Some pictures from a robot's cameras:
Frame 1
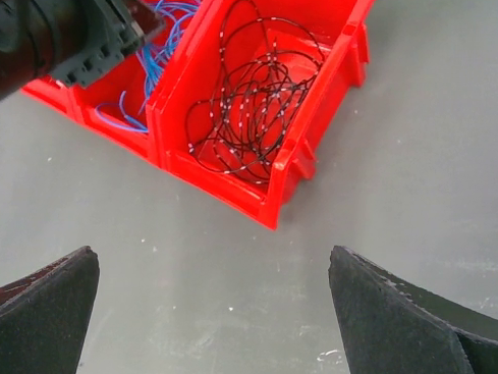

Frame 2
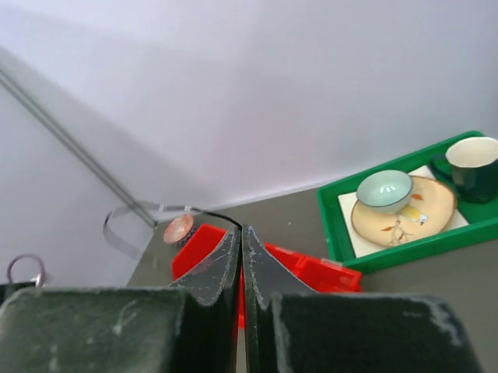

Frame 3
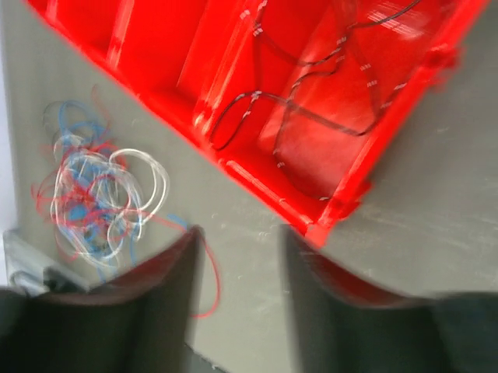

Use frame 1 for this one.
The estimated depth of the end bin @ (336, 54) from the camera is 28 cm.
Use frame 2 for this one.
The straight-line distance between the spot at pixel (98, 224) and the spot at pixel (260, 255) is 107 cm.
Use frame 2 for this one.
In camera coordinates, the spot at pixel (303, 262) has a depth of 60 cm.
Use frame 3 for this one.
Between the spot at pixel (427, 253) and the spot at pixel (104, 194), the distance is 42 cm.
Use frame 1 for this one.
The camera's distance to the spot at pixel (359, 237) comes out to 32 cm.
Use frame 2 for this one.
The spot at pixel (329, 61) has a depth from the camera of 67 cm.
